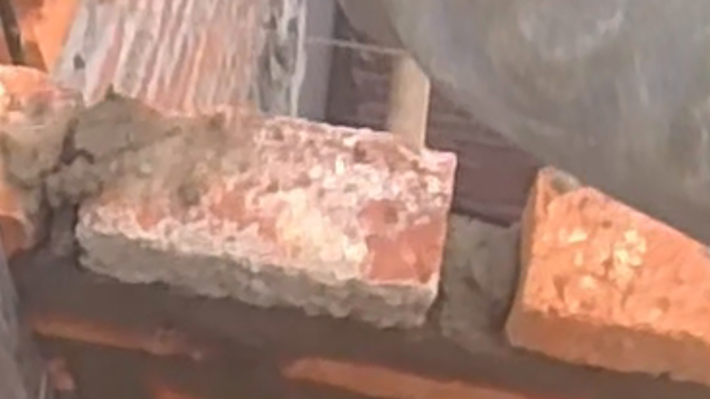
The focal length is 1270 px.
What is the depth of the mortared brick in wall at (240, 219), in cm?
56.6
